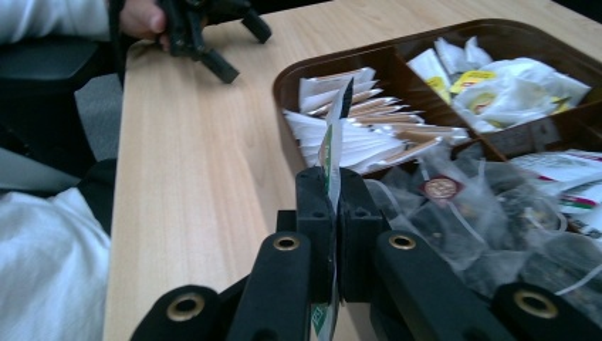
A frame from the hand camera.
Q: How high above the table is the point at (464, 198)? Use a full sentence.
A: Measured up from the table, the point at (464, 198) is at 5.6 centimetres.
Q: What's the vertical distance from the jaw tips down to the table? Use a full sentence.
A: To bring its tips level with the table, the hand must descend 11.9 centimetres.
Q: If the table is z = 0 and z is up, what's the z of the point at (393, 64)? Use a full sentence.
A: Measured up from the table, the point at (393, 64) is at 4.3 centimetres.
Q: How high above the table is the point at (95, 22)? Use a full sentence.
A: The point at (95, 22) is 5.6 centimetres above the table.
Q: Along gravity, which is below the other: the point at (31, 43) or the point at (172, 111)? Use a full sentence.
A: The one that's lower is the point at (172, 111).
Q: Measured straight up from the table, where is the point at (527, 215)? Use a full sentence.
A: The point at (527, 215) is 5.4 centimetres above the table.
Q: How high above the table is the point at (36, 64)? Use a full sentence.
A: Measured up from the table, the point at (36, 64) is at 4.4 centimetres.
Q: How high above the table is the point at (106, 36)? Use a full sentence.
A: Measured up from the table, the point at (106, 36) is at 3.8 centimetres.
